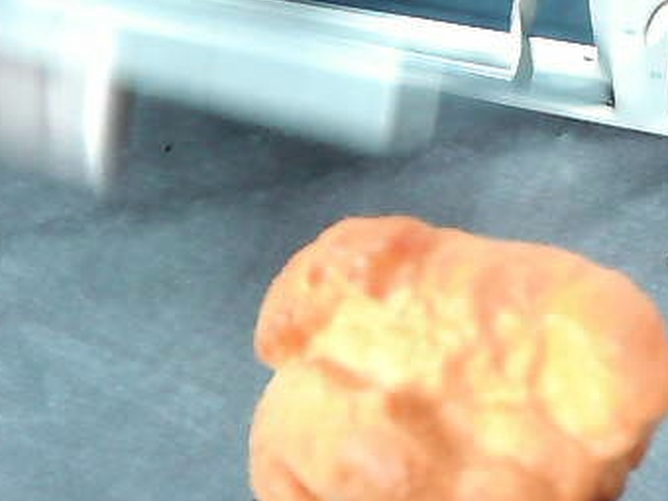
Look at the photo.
### Check which of the bread at x=450, y=417 and the spot at pixel x=667, y=460 is farther from the camera.
spot at pixel x=667, y=460

### Which is closer: the spot at pixel x=236, y=150, the spot at pixel x=592, y=8?
spot at pixel x=592, y=8

### What's the depth to the spot at pixel x=531, y=299 in m? Roughly is fine. Just the number.
0.10

### Please determine how far apart the spot at pixel x=667, y=460 and the bread at x=450, y=417 are. (in m) Roughly is fine. Just the number.
0.21

### At what distance from the camera does the spot at pixel x=89, y=278 appear in m? Roughly is fine. Just the number.
0.39

### How far back from the lens is the spot at pixel x=158, y=372 in m? Roughly is fine. Just the number.
0.36

### How far away does the spot at pixel x=653, y=171 sit from the point where this was shot in m? Roughly is fine. Just the number.
0.33

### Calculate the distance from the spot at pixel x=653, y=171 to the spot at pixel x=158, y=372. (in m) Roughly is fine. Just the number.
0.21

